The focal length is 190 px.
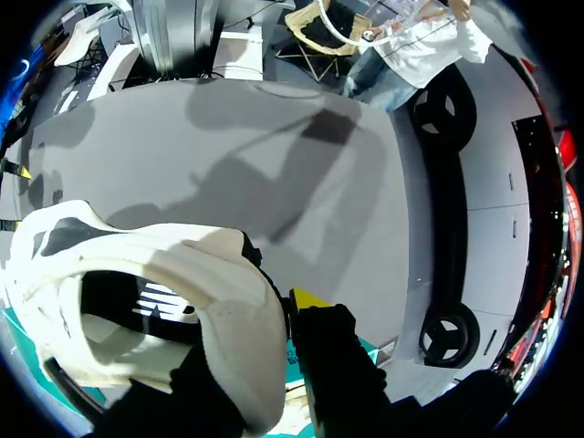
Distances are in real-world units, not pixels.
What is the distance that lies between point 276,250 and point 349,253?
18.1 cm

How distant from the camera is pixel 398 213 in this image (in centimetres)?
50.8

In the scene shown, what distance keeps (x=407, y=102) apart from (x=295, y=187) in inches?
101.83

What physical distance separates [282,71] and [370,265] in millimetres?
1594

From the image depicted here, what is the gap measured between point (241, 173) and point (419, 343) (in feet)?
9.589

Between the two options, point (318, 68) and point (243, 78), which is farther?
point (318, 68)

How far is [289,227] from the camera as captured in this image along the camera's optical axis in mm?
393

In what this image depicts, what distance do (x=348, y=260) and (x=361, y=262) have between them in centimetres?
4.6

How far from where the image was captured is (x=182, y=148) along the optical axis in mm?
330

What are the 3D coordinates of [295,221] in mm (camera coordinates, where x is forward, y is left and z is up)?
(398, -20, -6)

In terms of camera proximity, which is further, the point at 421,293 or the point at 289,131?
the point at 421,293

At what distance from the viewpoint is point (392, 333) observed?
49.2cm

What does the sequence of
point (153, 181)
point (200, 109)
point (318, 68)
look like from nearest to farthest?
point (153, 181), point (200, 109), point (318, 68)

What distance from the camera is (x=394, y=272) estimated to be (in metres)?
0.492

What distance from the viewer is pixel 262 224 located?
0.375 metres

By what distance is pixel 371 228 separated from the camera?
46.6 cm

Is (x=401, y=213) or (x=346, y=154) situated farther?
(x=401, y=213)

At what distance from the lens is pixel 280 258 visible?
0.383 m

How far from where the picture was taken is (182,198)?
32.9 centimetres

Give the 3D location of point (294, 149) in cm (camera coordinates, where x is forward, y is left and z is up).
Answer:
(40.8, -2.0, 15.2)

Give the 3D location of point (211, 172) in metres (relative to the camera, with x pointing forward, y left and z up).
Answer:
(0.349, 0.143, 0.088)

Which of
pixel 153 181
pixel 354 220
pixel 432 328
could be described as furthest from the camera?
pixel 432 328

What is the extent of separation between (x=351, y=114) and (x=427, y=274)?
7.009 ft
